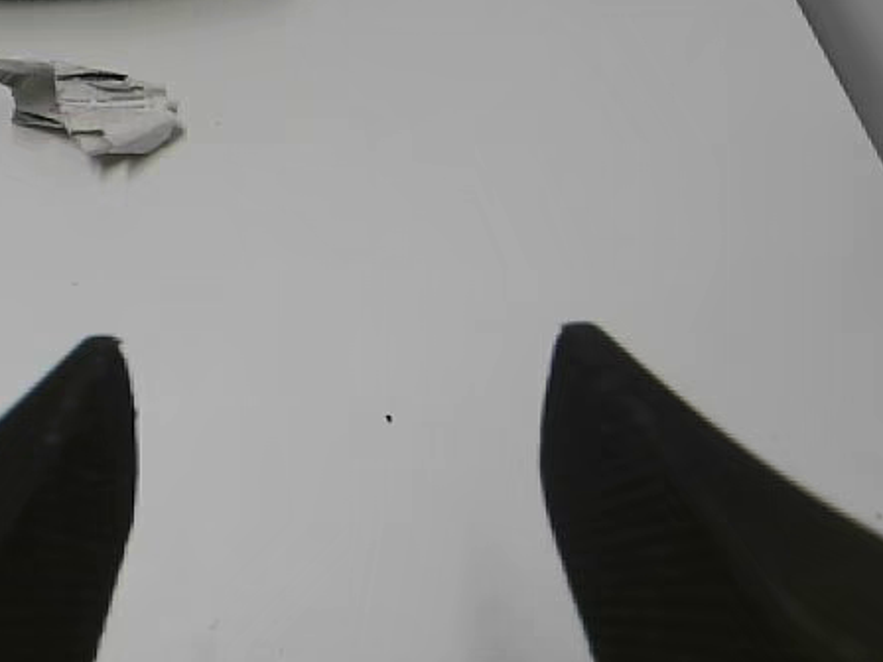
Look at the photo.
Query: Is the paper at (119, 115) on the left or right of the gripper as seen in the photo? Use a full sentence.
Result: Horizontally, the paper at (119, 115) is offset from the gripper to the left.
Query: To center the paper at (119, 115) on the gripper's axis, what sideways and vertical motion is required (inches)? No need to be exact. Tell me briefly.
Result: It's 4 inches left and 3 inches down.
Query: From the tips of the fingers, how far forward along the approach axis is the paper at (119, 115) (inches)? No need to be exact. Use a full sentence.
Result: The approach-axis offset between the TCP and the paper at (119, 115) is 13 inches.
